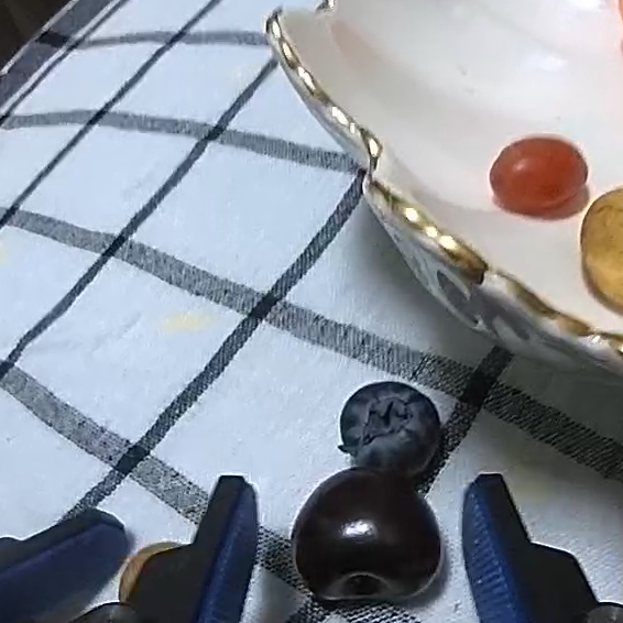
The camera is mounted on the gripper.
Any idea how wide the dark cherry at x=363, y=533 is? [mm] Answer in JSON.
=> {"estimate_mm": 27}
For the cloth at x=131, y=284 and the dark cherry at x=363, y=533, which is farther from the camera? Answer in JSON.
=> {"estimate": "cloth"}
